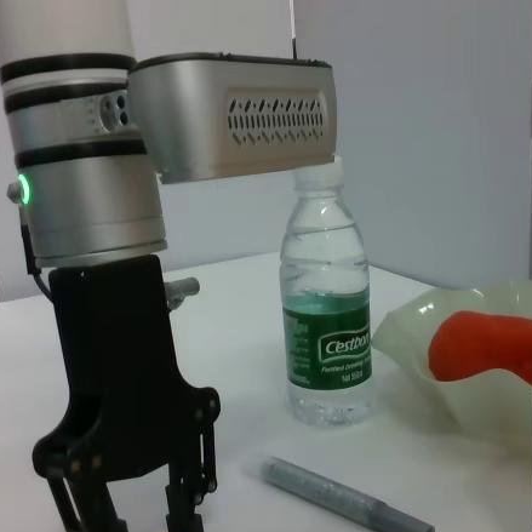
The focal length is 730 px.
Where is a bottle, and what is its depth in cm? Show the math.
Pixel: (325, 275)
Endpoints: (281, 294), (369, 288)
Size in the image = √((369 - 281)² + (294 - 288)²) = 88 px
Actual size ≈ 5.8 cm
Distance from the camera = focal length × actual size / size in the image = 730 × 5.8 / 88 = 48.1 cm
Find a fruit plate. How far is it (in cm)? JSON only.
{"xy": [492, 405], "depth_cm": 43.3}
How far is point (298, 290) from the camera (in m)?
0.471
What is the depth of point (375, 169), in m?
0.864
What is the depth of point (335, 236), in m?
0.467
